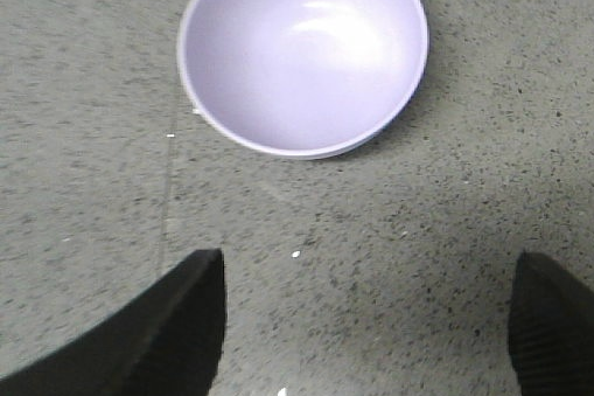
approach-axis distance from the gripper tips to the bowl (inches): 10.1
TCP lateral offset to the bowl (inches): left by 1.7
